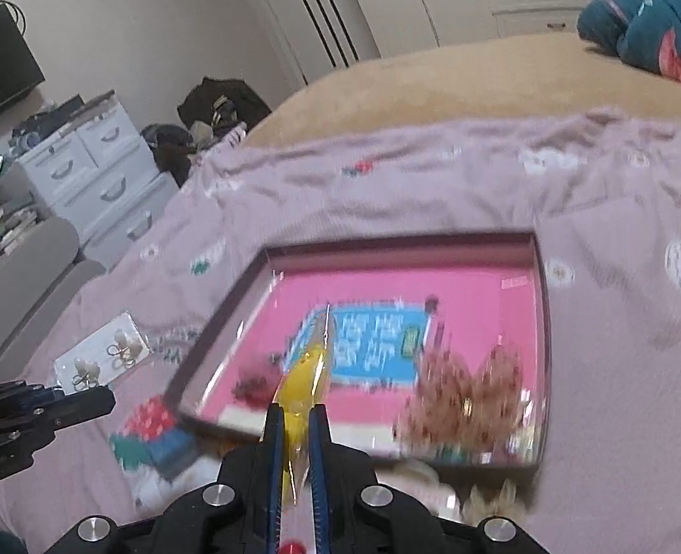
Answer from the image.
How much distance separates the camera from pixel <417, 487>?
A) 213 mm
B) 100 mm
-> A)
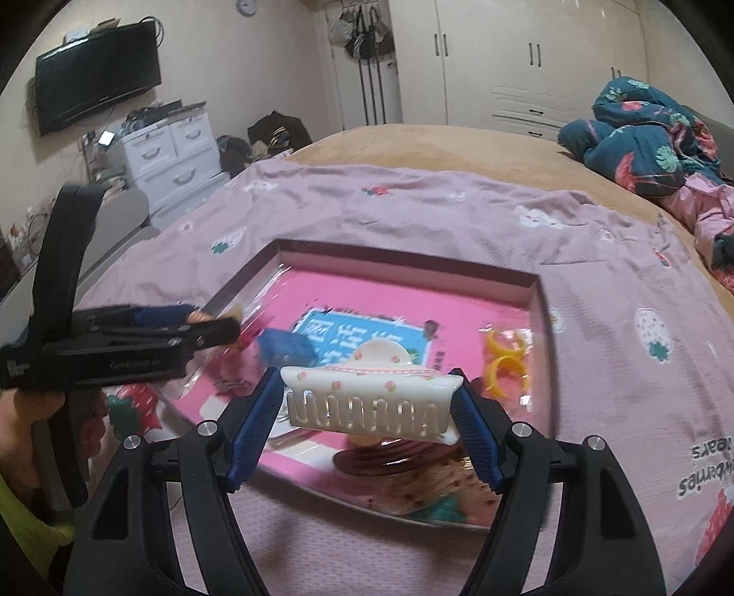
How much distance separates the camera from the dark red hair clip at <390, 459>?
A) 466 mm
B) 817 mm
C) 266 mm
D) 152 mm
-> D)
